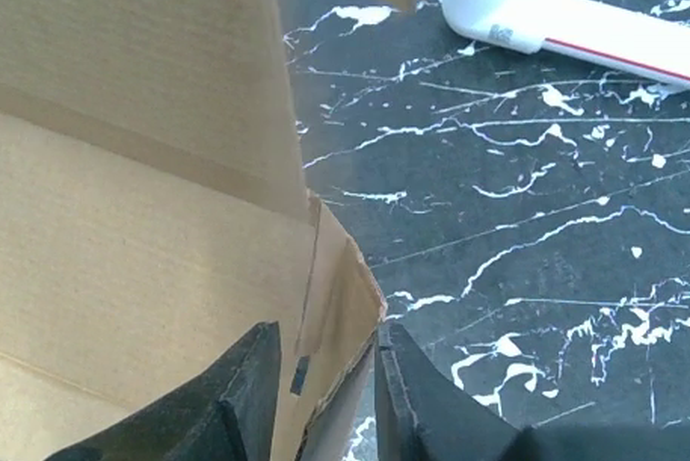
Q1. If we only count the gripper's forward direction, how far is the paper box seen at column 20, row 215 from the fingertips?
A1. 0.085 m

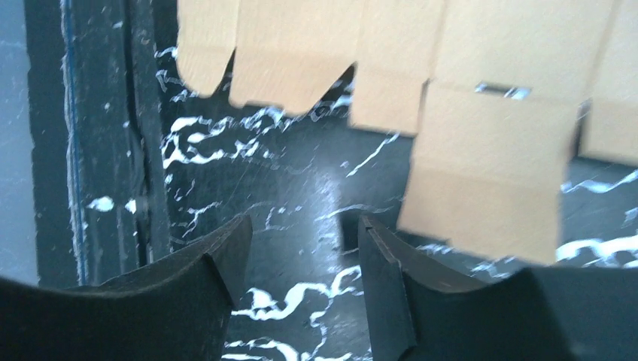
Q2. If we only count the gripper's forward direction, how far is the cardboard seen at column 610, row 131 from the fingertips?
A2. 0.059 m

